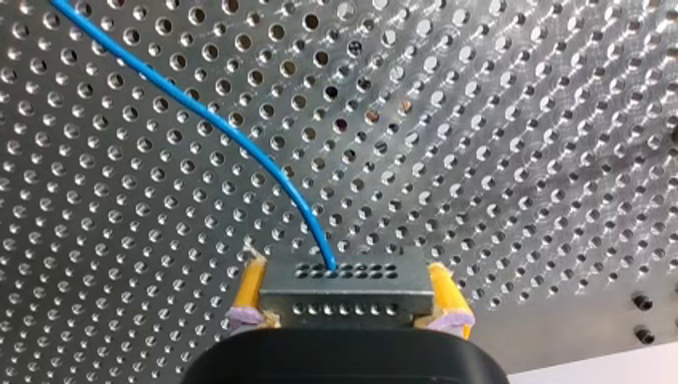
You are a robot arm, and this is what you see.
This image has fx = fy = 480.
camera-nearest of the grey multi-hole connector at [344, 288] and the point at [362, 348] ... point at [362, 348]
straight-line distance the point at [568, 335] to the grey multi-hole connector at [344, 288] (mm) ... 298
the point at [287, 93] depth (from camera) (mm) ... 285
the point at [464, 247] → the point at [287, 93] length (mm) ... 154
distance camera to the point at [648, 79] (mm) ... 276
